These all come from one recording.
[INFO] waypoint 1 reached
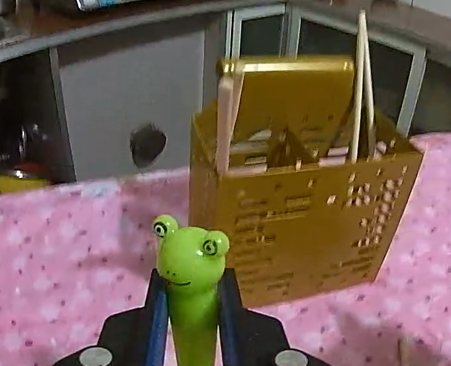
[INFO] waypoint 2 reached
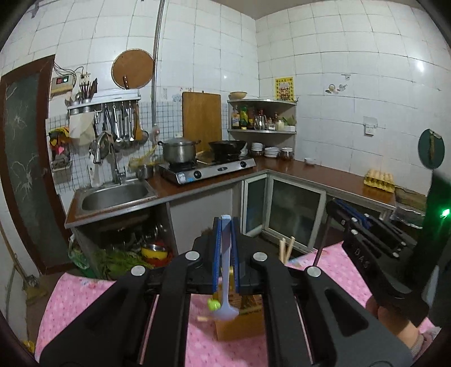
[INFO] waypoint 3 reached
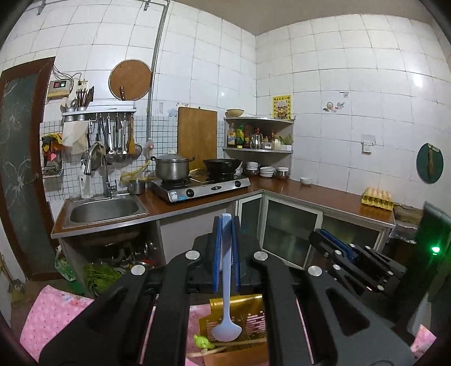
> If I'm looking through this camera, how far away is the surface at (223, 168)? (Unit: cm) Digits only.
136.3
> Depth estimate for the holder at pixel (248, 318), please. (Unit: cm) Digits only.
24.2
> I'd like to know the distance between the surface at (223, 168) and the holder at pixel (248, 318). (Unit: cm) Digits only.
117.9
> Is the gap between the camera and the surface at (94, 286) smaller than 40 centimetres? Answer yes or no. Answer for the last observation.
No
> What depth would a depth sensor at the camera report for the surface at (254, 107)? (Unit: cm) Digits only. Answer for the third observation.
203.1
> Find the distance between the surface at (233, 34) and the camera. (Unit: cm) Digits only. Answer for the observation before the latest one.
151.7
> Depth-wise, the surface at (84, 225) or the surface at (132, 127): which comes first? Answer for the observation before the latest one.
surface at (84, 225)
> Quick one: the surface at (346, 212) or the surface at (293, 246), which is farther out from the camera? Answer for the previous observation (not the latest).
surface at (293, 246)
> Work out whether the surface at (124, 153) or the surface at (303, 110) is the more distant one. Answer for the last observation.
surface at (303, 110)
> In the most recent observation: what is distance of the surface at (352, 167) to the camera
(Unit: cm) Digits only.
130.8
